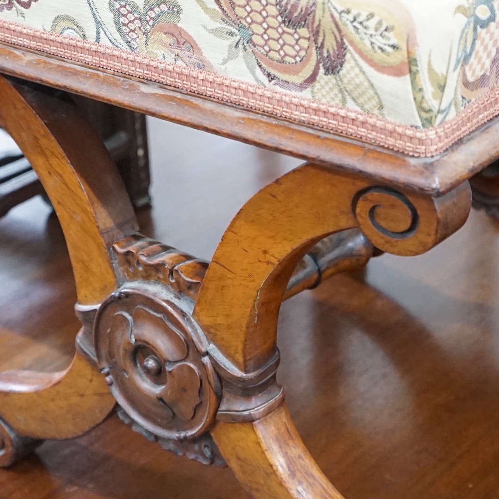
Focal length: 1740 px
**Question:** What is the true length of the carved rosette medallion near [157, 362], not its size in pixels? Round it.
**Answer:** 0.11 m

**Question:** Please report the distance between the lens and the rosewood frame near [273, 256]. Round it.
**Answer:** 1.05 m

